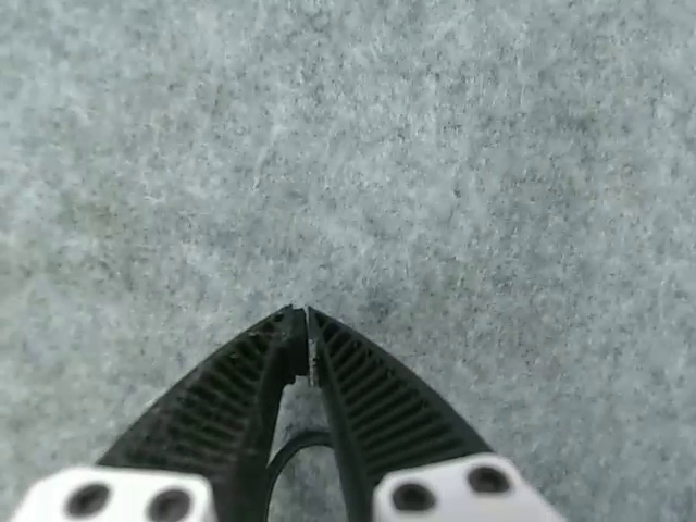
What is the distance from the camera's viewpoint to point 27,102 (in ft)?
0.41

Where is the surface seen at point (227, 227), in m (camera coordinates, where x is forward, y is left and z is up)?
(0.133, 0.031, 0.007)

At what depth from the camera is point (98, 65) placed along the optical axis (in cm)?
12.9

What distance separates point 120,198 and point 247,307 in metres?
0.04

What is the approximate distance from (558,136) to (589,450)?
9.3 centimetres

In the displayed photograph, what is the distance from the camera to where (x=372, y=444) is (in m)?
0.09

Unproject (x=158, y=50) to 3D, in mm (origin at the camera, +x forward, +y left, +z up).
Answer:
(131, 48, 53)

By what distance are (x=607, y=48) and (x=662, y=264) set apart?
0.07m

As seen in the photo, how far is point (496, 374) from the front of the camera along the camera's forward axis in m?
0.14

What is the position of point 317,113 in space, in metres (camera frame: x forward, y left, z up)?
(0.137, 0.007, 0.039)

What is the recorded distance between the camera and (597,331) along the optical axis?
0.15 meters

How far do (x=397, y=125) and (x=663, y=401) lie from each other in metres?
0.12

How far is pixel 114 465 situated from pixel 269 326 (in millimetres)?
46

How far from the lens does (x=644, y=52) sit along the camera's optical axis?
0.15 m

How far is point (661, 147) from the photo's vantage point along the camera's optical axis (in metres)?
0.15

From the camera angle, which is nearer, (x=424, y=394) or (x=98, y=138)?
(x=424, y=394)

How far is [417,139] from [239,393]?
0.278 ft

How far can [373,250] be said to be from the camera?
138 mm

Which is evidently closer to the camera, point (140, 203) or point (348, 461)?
point (348, 461)

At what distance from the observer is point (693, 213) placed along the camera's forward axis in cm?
15.1
